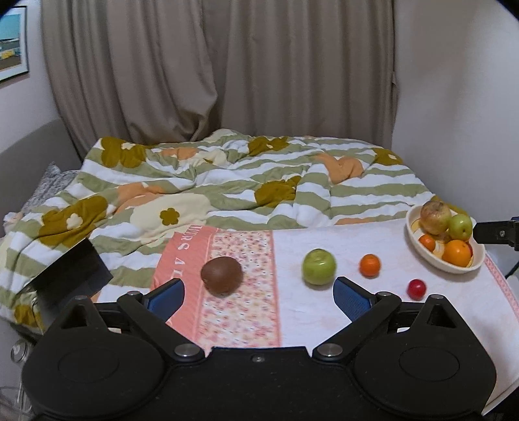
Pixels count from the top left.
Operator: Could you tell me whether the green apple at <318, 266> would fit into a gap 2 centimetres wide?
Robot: No.
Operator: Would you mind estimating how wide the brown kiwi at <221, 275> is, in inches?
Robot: 2.4 inches.
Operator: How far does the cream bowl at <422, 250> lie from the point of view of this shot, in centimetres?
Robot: 34.8 centimetres.
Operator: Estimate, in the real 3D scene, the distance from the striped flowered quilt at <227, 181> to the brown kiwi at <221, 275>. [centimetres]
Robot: 64.1 centimetres.
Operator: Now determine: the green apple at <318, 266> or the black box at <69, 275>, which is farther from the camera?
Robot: The black box.
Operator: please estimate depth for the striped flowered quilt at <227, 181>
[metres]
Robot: 0.925 metres.
